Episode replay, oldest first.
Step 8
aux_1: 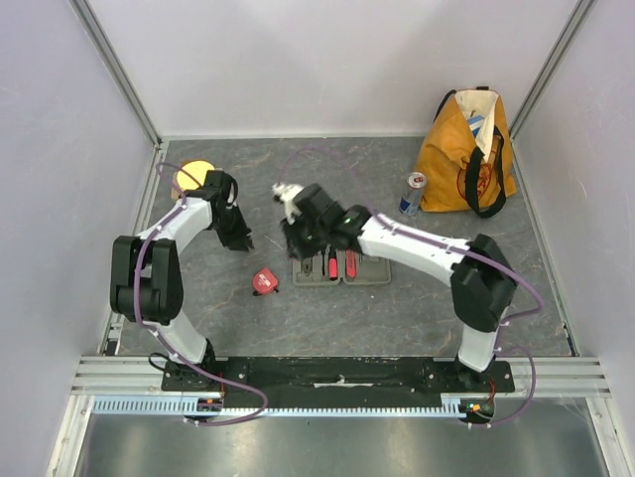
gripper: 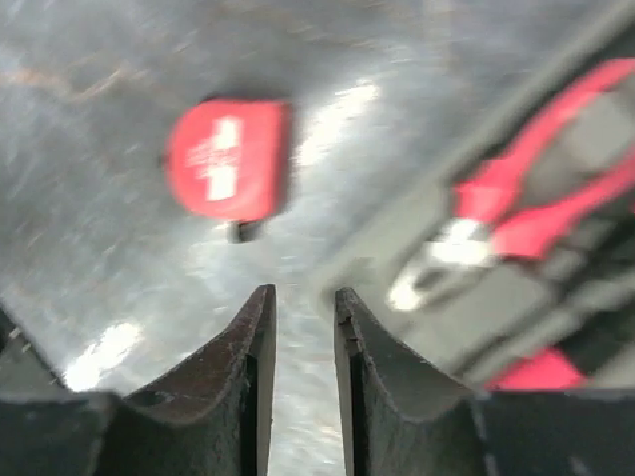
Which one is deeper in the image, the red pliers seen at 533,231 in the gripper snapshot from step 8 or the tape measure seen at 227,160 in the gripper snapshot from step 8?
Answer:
Probably the tape measure.
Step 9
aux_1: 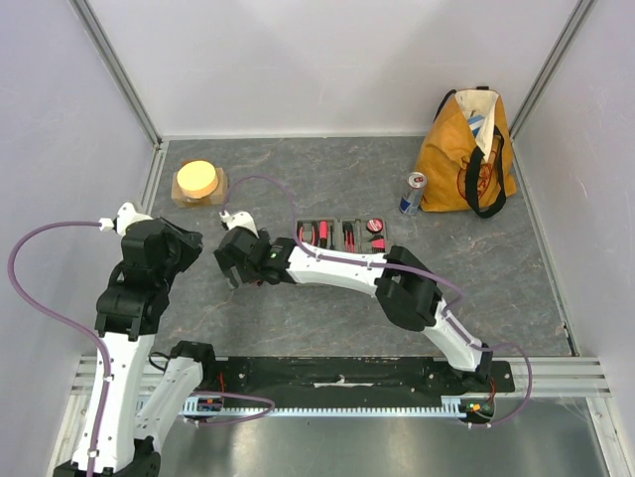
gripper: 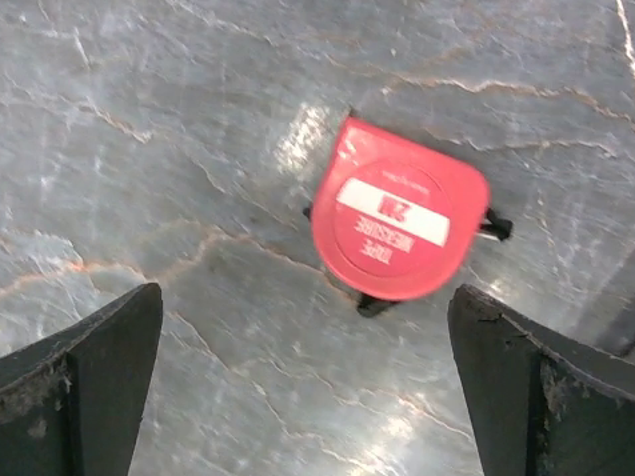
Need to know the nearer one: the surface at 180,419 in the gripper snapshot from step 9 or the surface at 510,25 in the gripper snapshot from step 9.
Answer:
the surface at 510,25 in the gripper snapshot from step 9
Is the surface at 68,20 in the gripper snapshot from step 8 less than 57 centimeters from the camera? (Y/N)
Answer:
Y
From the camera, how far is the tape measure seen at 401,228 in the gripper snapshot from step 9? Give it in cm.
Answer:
Roughly 19 centimeters.
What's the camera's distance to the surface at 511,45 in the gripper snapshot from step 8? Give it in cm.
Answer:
About 24 centimeters from the camera.
